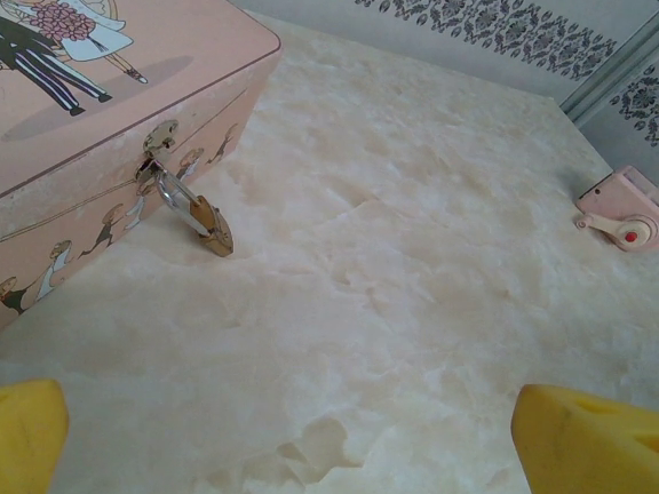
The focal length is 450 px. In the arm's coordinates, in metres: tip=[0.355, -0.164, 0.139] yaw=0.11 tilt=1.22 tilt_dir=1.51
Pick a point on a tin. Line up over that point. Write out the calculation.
Tin: at (42, 135)
Where the gripper would land: below the picture
Gap right in the picture ≈ -0.080 m
Gap up in the picture ≈ 0.097 m
Picture right, in the arm's axes = (cos(yaw), sin(yaw)) = (cos(0.11), sin(0.11)) = (0.994, 0.110)
Picture up, in the arm's axes = (-sin(yaw), cos(yaw)) = (-0.110, 0.994)
Move = gap right × picture right + gap up × picture up = -0.080 × (0.994, 0.110) + 0.097 × (-0.110, 0.994) = (-0.090, 0.088) m
New position = tip + move = (0.355, -0.164) + (-0.090, 0.088) = (0.265, -0.076) m
Distance to move = √((-0.090)² + 0.088²) = 0.126 m
Lined up before the move (within 0.02 m)? 0.126 ≥ 0.02, so no
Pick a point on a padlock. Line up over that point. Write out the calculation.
Padlock: at (209, 221)
Where the gripper would land: below the picture
Gap right in the picture ≈ -0.003 m
Gap up in the picture ≈ 0.136 m
Picture right, in the arm's axes = (cos(yaw), sin(yaw)) = (cos(0.11), sin(0.11)) = (0.994, 0.110)
Picture up, in the arm's axes = (-sin(yaw), cos(yaw)) = (-0.110, 0.994)
Move = gap right × picture right + gap up × picture up = -0.003 × (0.994, 0.110) + 0.136 × (-0.110, 0.994) = (-0.018, 0.135) m
New position = tip + move = (0.355, -0.164) + (-0.018, 0.135) = (0.337, -0.029) m
Distance to move = √((-0.018)² + 0.135²) = 0.136 m
Lined up before the move (within 0.02 m)? 0.136 ≥ 0.02, so no
